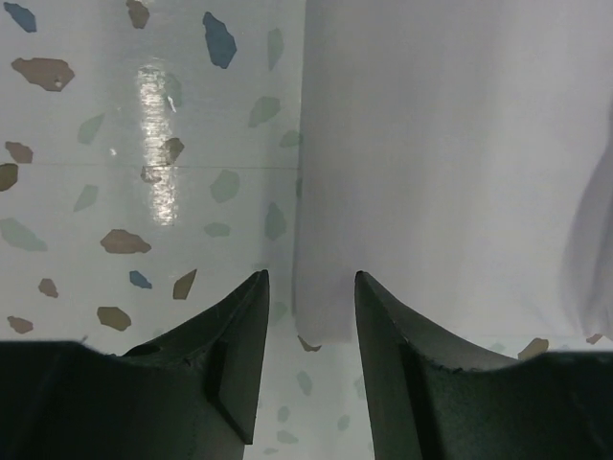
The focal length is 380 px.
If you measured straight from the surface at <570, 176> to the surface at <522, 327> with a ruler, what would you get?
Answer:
0.085 metres
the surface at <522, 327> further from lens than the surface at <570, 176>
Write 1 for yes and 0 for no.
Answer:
1
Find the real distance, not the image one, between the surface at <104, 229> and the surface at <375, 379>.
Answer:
0.132 metres
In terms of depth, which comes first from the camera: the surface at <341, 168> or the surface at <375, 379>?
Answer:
the surface at <375, 379>
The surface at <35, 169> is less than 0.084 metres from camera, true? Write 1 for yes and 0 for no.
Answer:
0
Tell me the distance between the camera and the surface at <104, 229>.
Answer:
0.164 metres
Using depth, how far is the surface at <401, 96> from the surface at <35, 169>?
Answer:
0.155 metres
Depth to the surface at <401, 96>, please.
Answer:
0.160 metres
